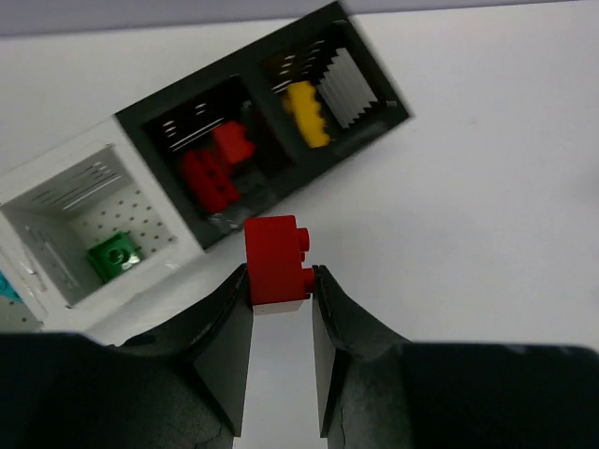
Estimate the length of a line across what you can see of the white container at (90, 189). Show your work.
Real span ≈ 10.4 cm
Edges: (35, 160), (128, 300)
Span in pixels = sqrt((128 - 35)^2 + (300 - 160)^2) = 168 px
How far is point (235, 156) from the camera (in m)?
0.29
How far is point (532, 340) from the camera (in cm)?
43.6
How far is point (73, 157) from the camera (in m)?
0.23
